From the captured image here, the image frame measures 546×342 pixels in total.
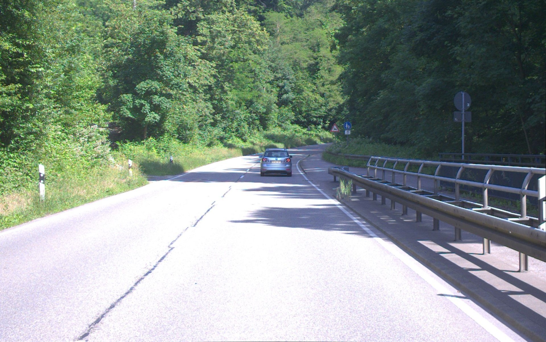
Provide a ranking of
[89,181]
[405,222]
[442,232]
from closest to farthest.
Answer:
1. [442,232]
2. [405,222]
3. [89,181]

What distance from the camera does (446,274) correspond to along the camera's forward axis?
478 inches

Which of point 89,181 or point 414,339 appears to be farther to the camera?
point 89,181

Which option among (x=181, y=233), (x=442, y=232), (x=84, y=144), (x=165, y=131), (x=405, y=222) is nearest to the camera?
(x=442, y=232)

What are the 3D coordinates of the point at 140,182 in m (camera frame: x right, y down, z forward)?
(-5.14, 0.60, 38.45)

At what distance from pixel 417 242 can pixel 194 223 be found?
6.21 m

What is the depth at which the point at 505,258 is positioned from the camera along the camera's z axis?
1302 cm

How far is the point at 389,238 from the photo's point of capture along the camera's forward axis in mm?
17078

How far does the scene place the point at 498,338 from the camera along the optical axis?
8023 millimetres

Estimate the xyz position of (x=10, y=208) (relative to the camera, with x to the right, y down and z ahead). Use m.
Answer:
(-5.59, 0.87, 20.96)

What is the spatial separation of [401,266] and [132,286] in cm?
385

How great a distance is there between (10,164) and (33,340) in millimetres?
18765

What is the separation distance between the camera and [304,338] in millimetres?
8066

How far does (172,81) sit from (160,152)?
497cm

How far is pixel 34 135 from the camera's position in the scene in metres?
27.7

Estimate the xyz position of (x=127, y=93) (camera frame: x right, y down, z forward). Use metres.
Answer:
(-9.53, -4.91, 64.79)

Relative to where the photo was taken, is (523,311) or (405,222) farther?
(405,222)

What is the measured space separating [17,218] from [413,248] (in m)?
9.05

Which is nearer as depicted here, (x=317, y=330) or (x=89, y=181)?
(x=317, y=330)

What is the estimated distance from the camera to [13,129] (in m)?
27.5

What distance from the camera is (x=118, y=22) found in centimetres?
6955

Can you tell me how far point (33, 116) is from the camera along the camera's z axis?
28.0m

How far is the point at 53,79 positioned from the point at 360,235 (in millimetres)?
12249
